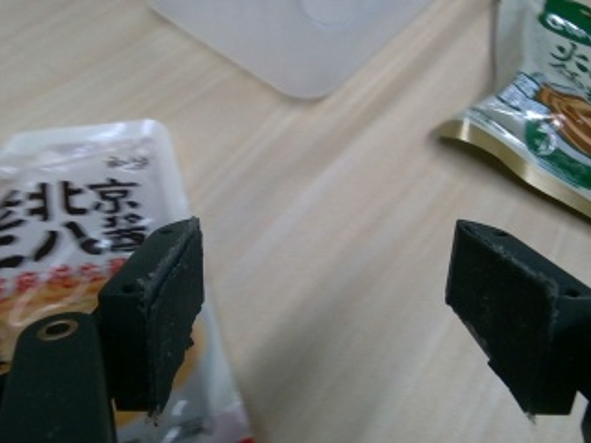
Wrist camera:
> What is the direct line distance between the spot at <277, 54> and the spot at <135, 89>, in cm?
7.5 centimetres
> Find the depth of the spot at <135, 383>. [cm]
6.9 centimetres
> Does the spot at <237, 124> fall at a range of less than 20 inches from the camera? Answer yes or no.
Yes
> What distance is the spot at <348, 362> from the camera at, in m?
0.149 metres
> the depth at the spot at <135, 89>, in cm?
20.2 centimetres
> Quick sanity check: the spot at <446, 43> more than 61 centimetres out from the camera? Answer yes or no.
No
